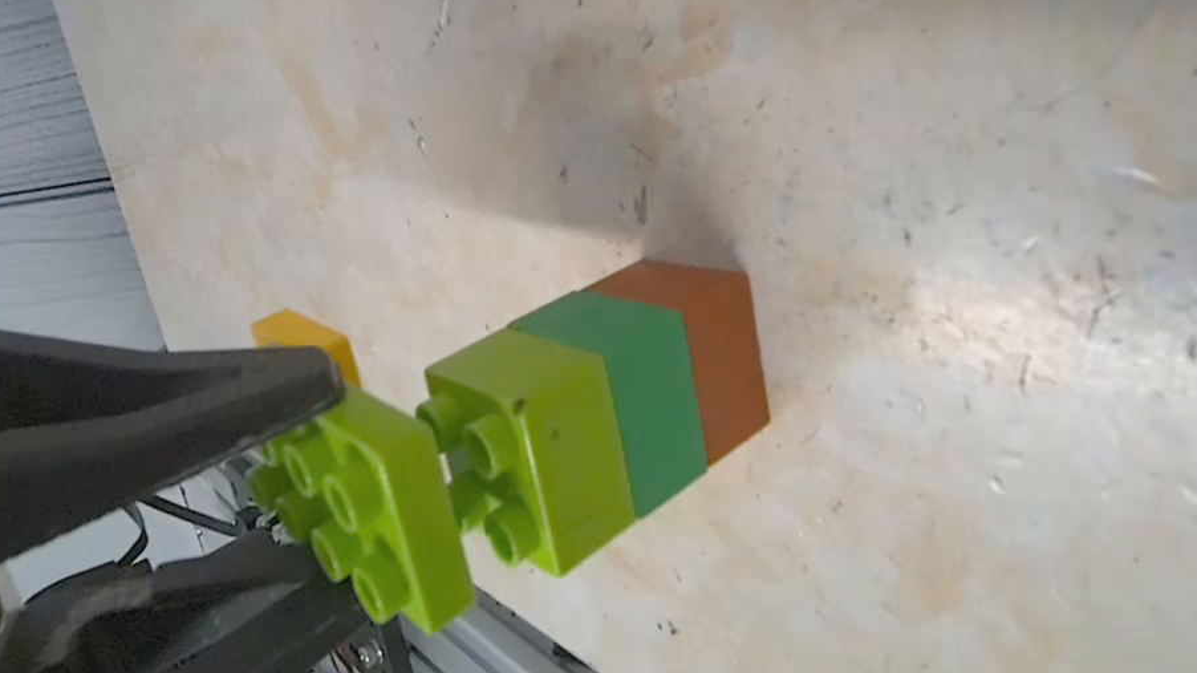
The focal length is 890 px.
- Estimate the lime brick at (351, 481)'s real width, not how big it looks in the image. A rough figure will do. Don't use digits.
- Four centimetres
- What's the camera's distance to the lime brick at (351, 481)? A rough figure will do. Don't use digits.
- Thirteen centimetres
